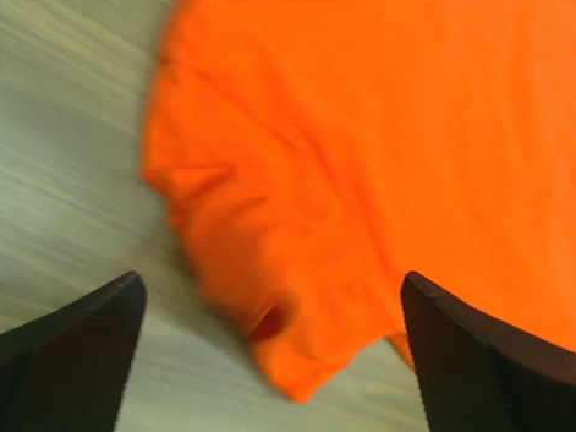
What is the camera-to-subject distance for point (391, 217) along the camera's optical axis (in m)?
0.304

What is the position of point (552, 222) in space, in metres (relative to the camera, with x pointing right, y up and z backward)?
(0.226, -0.005, -0.405)

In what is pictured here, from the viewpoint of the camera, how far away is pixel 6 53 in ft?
0.677

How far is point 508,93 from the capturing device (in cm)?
39.7

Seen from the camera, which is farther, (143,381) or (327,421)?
(327,421)

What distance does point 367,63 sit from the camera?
31.7 centimetres

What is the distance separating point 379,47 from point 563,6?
266mm

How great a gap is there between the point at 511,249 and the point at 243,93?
0.241 metres

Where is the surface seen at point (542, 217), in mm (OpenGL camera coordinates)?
(213, -1, -397)

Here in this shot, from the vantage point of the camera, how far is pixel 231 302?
9.66 inches

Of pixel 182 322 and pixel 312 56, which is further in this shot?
pixel 312 56

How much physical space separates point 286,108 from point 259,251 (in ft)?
0.279

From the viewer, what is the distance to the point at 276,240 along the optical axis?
25.6 cm

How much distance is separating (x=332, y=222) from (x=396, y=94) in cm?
10.8

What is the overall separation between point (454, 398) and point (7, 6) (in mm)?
231

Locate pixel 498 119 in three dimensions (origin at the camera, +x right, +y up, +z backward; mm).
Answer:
(169, 78, -384)

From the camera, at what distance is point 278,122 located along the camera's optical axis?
0.272 meters

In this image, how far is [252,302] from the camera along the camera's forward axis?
24.5 centimetres

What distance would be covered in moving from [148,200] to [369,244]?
13.7cm

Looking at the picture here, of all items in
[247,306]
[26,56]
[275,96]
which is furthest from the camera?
[275,96]

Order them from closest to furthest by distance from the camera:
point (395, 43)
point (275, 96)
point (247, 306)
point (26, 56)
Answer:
point (26, 56)
point (247, 306)
point (275, 96)
point (395, 43)

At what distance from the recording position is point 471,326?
9.7 centimetres

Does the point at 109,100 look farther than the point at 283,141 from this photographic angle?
No
